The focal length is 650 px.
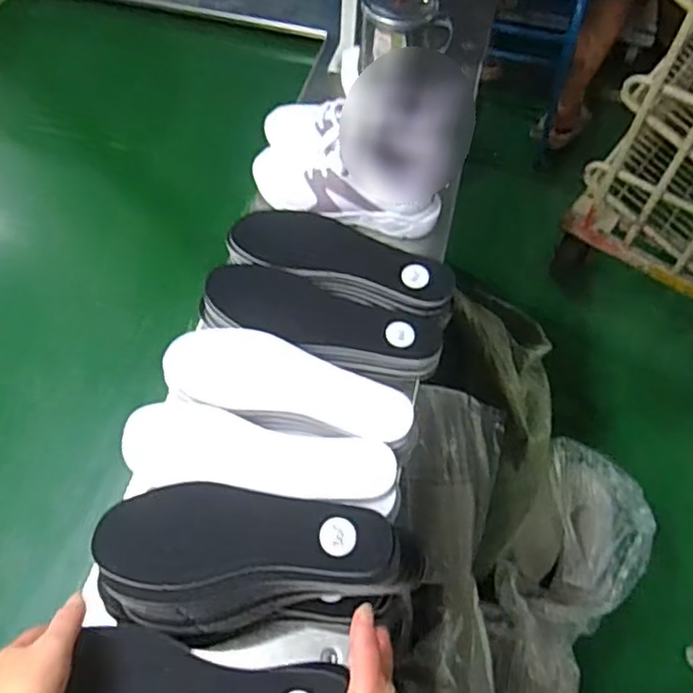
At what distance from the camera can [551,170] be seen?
6.696 ft

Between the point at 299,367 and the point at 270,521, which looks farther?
the point at 299,367

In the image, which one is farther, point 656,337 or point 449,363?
point 656,337

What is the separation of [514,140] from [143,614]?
73.44 inches

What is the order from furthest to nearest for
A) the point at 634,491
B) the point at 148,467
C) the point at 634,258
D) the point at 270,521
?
the point at 634,258
the point at 634,491
the point at 148,467
the point at 270,521

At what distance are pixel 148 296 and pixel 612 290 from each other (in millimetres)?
1601

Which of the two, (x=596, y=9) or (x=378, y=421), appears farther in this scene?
(x=596, y=9)

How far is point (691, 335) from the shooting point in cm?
178.5

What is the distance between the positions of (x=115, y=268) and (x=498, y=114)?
159.9cm

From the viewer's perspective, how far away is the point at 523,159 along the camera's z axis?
2021mm

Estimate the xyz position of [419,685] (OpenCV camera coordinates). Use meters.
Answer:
(0.109, 0.512, 1.009)

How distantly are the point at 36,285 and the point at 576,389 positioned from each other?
1326mm

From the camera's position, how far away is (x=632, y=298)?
196.7 centimetres

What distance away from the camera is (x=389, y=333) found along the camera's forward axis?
2.114ft

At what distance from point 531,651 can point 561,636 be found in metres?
0.06

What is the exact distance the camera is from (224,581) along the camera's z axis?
1.627 feet

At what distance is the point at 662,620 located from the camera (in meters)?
1.32

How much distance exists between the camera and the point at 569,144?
205.8 cm

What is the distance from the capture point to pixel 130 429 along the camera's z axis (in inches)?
22.37

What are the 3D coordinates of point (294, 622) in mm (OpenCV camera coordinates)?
(-43, 225, 541)

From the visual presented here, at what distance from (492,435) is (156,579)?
26.37 inches

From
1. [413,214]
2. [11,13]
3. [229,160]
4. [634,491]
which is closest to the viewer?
[413,214]

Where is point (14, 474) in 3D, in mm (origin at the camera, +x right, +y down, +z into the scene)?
(-317, 122, 616)
